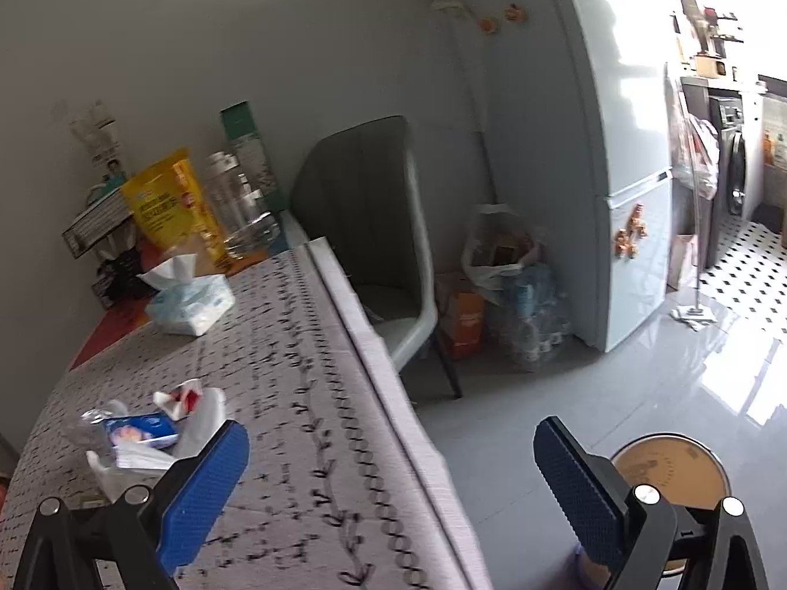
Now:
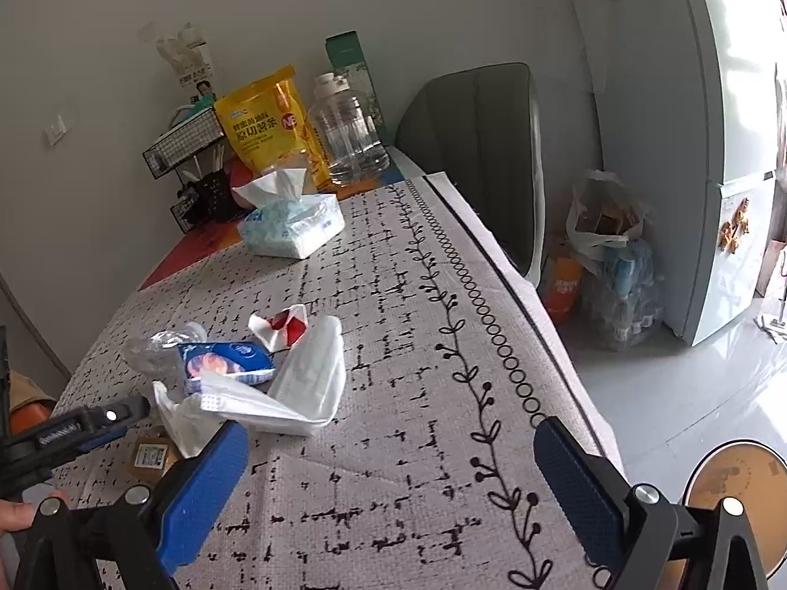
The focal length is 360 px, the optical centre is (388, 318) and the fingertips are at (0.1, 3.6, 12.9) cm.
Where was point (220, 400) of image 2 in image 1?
[136, 461]
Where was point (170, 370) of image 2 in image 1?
[101, 441]
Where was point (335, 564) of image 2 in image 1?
[224, 575]
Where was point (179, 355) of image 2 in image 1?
[104, 429]
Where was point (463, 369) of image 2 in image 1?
[310, 421]
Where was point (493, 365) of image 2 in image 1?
[333, 416]
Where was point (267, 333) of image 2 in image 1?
[171, 405]
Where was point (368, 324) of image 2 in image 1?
[245, 391]
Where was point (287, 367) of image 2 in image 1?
[184, 432]
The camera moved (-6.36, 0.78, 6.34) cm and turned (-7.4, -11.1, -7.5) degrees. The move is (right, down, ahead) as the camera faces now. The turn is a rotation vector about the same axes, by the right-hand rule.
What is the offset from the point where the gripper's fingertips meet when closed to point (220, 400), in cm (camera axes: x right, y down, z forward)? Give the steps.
In image 1: (136, 461)
Lens distortion: too large to triangulate
Estimated depth ≈ 17.5 cm
Right of the camera ≈ -9.0 cm
Down from the camera ≈ 4.4 cm
Offset = (right, down, depth) − fingertips = (-9.0, 4.4, 17.5) − (0.1, 3.6, 12.9) = (-9.1, 0.8, 4.6) cm
Would the fingertips close on that exact spot? no
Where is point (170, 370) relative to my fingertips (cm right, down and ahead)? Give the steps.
In image 1: (101, 441)
Lens distortion: too large to triangulate
Estimated depth ≈ 24.8 cm
Right of the camera ≈ -17.5 cm
Down from the camera ≈ 4.2 cm
Offset = (right, down, depth) − fingertips = (-17.5, 4.2, 24.8) − (0.1, 3.6, 12.9) = (-17.6, 0.6, 11.9) cm
Would the fingertips close on that exact spot? no
